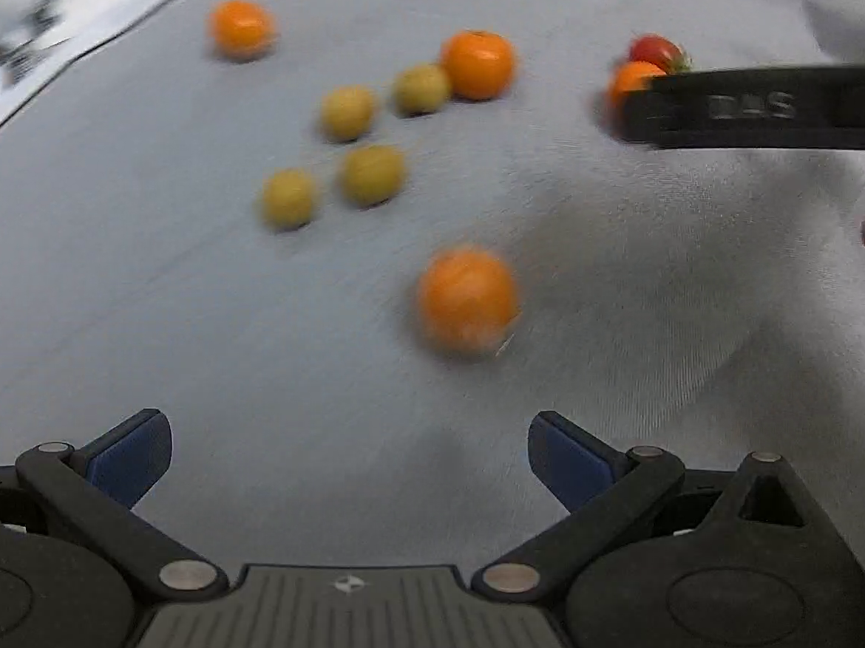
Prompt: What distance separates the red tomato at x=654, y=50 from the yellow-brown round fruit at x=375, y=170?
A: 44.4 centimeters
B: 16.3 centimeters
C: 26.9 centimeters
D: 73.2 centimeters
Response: B: 16.3 centimeters

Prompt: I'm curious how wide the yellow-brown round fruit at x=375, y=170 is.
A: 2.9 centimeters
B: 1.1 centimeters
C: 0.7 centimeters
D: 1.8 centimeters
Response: A: 2.9 centimeters

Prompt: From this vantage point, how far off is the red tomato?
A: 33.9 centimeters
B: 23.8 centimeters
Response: B: 23.8 centimeters

